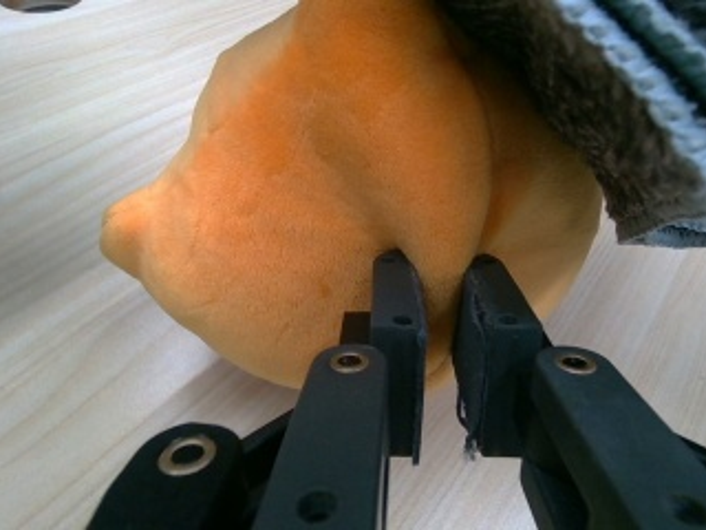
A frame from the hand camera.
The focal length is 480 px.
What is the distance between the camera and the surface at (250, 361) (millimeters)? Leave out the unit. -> 126
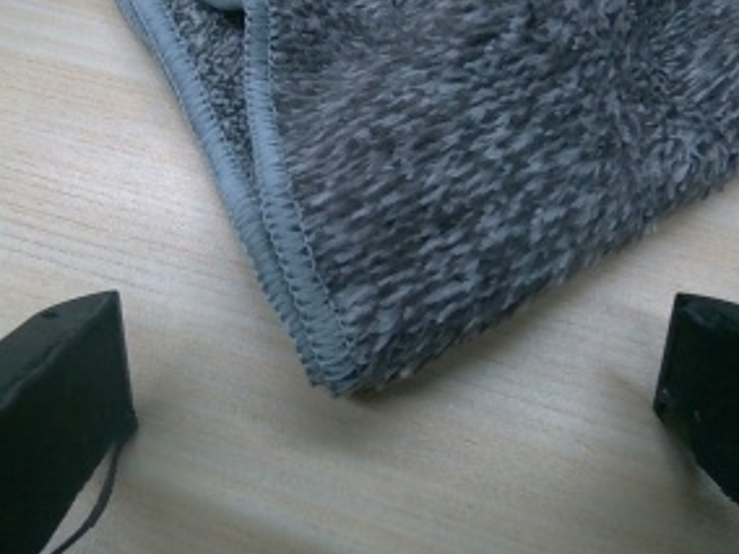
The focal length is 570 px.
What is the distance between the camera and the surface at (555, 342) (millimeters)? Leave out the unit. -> 105
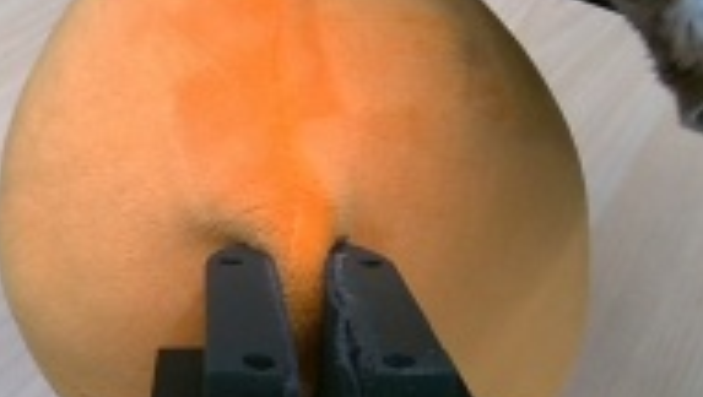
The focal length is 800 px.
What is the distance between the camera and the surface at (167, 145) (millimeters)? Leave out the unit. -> 124
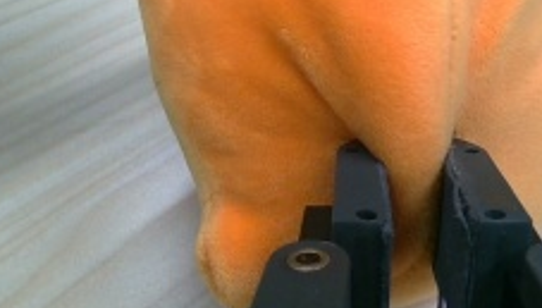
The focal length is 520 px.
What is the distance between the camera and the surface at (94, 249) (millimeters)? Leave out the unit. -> 165
